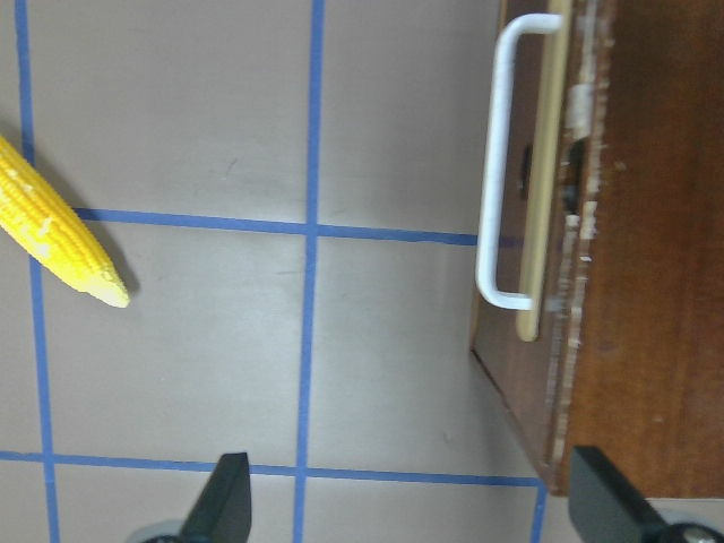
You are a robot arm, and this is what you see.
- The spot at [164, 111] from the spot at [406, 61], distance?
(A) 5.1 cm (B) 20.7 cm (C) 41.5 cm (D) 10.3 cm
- (B) 20.7 cm
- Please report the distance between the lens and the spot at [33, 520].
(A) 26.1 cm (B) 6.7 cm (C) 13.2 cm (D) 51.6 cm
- (D) 51.6 cm
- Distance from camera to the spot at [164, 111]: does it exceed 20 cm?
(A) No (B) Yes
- (B) Yes
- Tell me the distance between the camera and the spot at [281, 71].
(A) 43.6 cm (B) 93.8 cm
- (A) 43.6 cm
